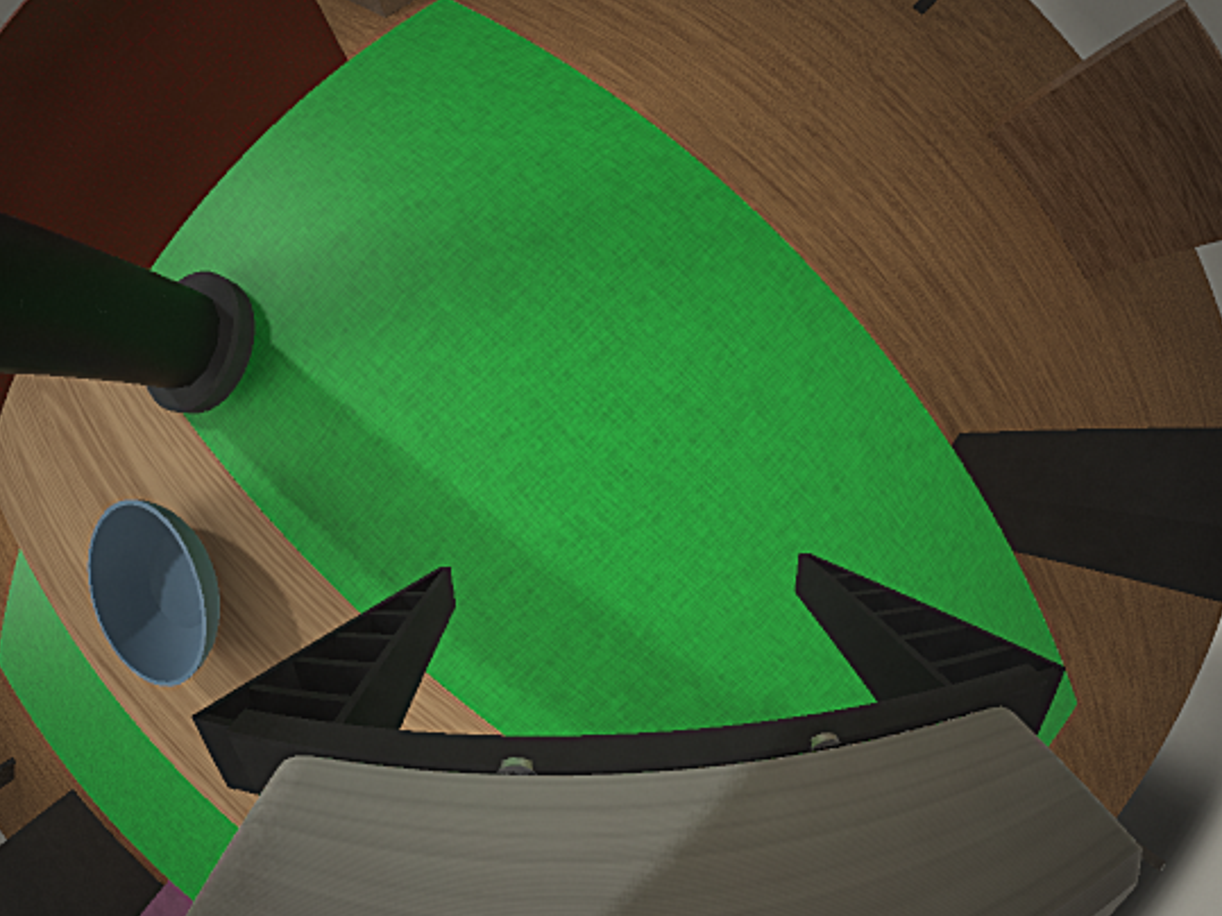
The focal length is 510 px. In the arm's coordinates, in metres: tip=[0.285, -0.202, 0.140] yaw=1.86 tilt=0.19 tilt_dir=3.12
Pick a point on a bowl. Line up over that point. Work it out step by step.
Bowl: at (153, 590)
Spot straight below the gripper: (591, 514)
Error right in the picture ~ -0.306 m
Error up in the picture ~ -0.042 m
Picture right, in the arm's axes = (cos(yaw), sin(yaw)) = (cos(1.86), sin(1.86)) = (-0.285, 0.958)
Picture up, in the arm's axes = (-sin(yaw), cos(yaw)) = (-0.958, -0.285)
Move = error right * picture right + error up * picture up = -0.306 * (-0.285, 0.958) + (-0.042) * (-0.958, -0.285) = (0.127, -0.281) m
Target = tip + move = (0.285, -0.202) + (0.127, -0.281) = (0.412, -0.483) m
Length of the move = sqrt(0.127**2 + (-0.281)**2) = 0.308 m
Lined up to begin with (within 0.02 m)? 0.308 >= 0.02, so no
